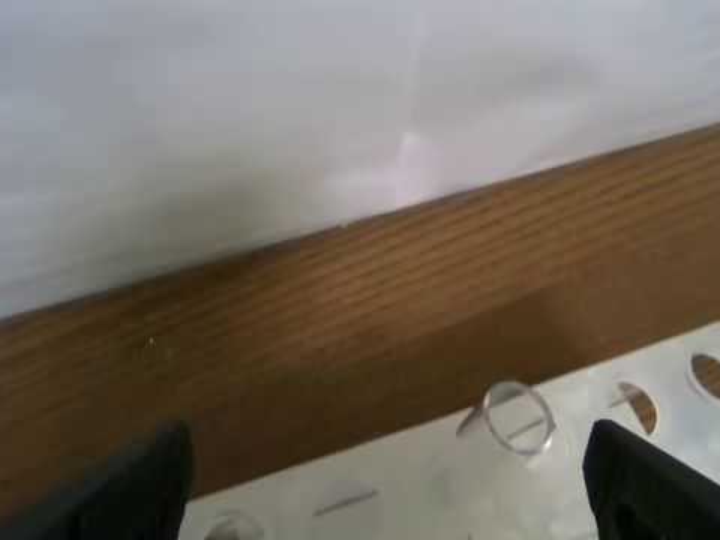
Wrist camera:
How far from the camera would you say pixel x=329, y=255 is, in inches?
The camera is 10.7 inches from pixel x=329, y=255.
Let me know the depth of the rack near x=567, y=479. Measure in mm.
It's about 141 millimetres away.
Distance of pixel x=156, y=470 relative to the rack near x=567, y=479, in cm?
About 11.5 centimetres, straight-line.
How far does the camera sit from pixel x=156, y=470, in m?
0.086 metres from the camera.
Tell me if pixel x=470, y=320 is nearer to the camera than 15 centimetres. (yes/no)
no
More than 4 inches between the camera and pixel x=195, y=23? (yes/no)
yes
